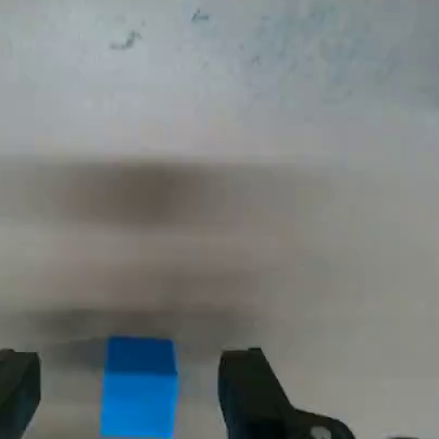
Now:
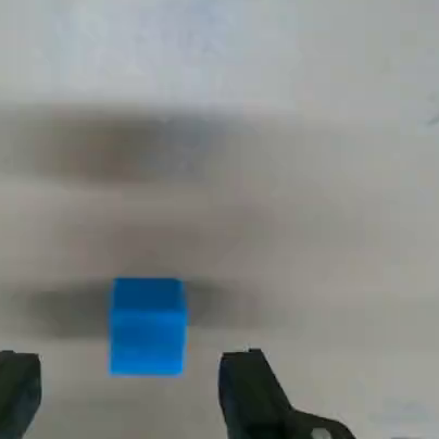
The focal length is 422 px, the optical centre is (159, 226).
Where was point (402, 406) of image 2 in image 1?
hidden
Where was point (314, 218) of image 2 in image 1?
[16, 155]
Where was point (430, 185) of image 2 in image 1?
[138, 114]
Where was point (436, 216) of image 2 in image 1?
[153, 149]
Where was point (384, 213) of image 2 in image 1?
[93, 147]
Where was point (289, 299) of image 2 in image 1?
[10, 247]
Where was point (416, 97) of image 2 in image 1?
[99, 17]
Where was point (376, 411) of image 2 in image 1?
hidden
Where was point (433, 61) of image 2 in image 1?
out of view
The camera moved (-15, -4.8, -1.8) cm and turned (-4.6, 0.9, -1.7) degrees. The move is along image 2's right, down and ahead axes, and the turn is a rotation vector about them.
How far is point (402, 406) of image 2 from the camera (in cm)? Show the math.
Same point in image 1: hidden, so can't triangulate
Depth by eye ≈ 25.8 cm
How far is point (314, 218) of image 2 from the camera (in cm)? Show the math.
Same point in image 1: (16, 155)
Lens distortion: small
Without the rotation = (16, 155) rotated by (4.6, -0.9, 1.7) degrees = (9, 115)
Shift in x = 9 - 314 = -305 px
Pixels from centre = 9 - 159 = -150 px
Depth = (focal length · move right - pixels from centre · move ahead) / shift = (422 · (-15) - (-150) · (-1.8)) / (-305) = (-6330 - 270) / (-305) = -6600 / (-305) = 21.6 cm
